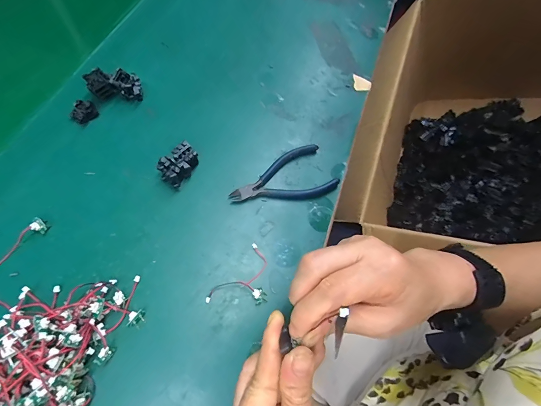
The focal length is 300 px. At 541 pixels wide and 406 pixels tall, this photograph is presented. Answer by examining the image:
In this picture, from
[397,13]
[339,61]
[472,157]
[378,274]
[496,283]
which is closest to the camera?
[378,274]

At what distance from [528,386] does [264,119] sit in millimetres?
327

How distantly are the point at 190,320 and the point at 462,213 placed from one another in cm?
86.2

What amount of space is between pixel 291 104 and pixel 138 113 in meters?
0.188

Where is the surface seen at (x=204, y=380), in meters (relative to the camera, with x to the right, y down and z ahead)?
(-0.056, 0.149, 0.249)

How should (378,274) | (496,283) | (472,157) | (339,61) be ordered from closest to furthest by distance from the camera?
1. (378,274)
2. (496,283)
3. (339,61)
4. (472,157)

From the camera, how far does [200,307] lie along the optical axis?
267 mm

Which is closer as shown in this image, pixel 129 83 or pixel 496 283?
pixel 496 283

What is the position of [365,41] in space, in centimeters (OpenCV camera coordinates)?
(15.0, -25.3, 46.6)

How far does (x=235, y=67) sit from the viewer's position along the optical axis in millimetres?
401

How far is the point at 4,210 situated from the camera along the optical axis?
28.5cm

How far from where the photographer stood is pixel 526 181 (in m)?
0.859

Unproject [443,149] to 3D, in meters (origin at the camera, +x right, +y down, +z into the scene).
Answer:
(0.537, -0.165, 0.920)

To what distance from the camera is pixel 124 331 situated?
9.96 inches

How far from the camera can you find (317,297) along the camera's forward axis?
19.1 centimetres

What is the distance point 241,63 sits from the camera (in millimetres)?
407

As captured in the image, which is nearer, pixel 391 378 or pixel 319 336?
pixel 319 336

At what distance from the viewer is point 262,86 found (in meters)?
0.389

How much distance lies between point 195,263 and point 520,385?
0.251 metres

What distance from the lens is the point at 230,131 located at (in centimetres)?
35.5

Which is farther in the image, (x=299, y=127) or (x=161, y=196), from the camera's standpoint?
(x=299, y=127)

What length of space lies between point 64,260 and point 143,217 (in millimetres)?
77
